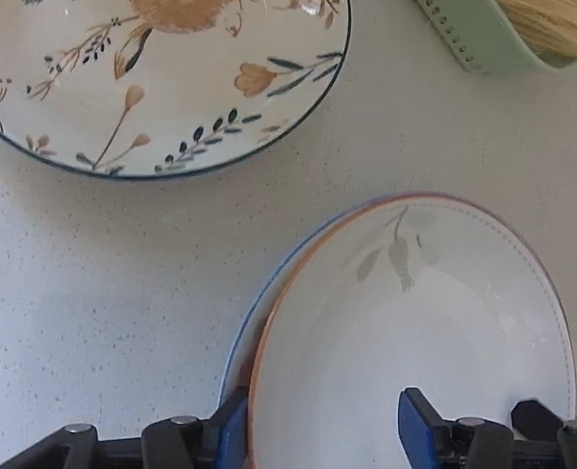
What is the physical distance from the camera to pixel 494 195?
0.27 m

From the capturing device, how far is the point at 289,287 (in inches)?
6.49

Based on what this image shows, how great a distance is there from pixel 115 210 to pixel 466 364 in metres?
0.18

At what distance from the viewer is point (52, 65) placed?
17.7 centimetres

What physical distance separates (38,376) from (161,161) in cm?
9.5

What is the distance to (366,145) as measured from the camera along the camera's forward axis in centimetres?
23.7

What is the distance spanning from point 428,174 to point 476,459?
191 millimetres

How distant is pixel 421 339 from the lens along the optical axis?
0.22 metres

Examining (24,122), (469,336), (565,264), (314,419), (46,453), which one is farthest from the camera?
(565,264)

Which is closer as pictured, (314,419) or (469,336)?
(314,419)

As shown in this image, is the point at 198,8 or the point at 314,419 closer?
the point at 314,419

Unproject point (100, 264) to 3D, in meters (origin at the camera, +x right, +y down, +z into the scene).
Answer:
(-0.075, 0.010, 0.181)

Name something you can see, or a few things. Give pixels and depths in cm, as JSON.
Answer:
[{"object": "orange-rimmed white plate", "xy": [415, 347], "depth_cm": 21.8}, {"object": "bird-patterned plate", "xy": [145, 25], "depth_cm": 19.5}]

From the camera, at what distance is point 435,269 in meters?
0.22

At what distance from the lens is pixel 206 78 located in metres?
0.20

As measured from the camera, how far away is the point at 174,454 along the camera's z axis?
0.274 feet

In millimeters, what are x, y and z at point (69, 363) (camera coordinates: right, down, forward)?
(-86, 48, 169)

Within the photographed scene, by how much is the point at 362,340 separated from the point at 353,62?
0.14m
